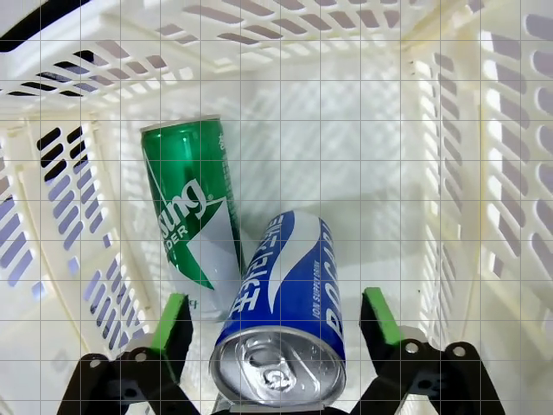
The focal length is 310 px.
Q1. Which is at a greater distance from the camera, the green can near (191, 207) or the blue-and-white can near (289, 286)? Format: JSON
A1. {"answer": "green can"}

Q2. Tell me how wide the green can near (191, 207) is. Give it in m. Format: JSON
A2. {"answer_m": 0.049}

